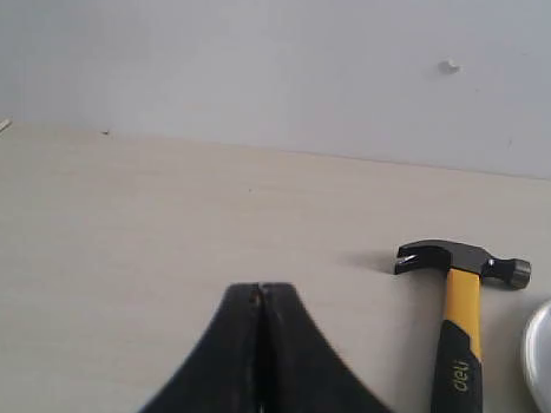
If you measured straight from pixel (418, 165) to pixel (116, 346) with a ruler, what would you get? 44.0 cm
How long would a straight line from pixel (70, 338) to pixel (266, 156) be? 35.2 cm
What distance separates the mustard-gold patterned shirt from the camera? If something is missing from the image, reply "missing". missing
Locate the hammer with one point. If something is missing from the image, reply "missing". (459, 352)
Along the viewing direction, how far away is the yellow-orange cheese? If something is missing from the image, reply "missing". missing
